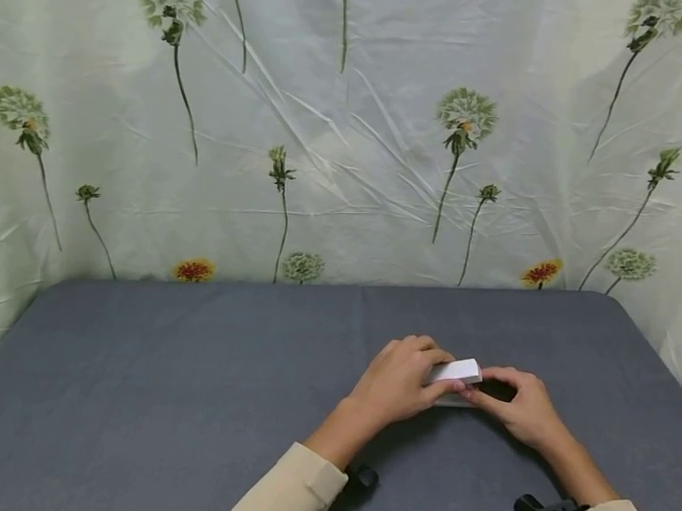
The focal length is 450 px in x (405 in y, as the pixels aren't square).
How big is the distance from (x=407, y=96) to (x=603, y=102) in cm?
29.5

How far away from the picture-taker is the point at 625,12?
1.777 feet

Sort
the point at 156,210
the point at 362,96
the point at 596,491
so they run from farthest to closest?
the point at 156,210 → the point at 362,96 → the point at 596,491

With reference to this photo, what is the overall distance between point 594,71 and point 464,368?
0.483 m

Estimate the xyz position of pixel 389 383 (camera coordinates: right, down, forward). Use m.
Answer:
(0.056, 0.163, 0.526)

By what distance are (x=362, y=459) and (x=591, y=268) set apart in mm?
599

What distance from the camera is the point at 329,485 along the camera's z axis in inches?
18.01

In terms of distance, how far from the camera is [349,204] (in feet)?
2.355

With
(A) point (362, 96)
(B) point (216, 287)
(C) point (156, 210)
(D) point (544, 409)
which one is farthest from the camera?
(B) point (216, 287)

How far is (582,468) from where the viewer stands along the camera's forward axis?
0.494 meters

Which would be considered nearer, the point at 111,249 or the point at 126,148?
the point at 126,148

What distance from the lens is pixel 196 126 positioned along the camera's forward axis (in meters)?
0.634

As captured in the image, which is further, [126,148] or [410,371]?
[126,148]

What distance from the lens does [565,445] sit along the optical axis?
516 millimetres

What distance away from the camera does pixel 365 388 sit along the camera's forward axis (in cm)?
52.5

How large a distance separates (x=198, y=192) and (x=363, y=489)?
1.651 feet

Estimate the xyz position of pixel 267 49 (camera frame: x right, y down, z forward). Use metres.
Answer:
(-0.095, -0.293, 0.564)

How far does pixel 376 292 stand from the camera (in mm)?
765

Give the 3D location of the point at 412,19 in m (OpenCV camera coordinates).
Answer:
(0.090, -0.327, 0.539)

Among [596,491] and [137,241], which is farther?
[137,241]

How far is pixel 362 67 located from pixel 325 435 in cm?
49.8

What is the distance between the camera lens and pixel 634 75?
23.59 inches

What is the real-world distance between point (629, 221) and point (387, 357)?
0.523 m
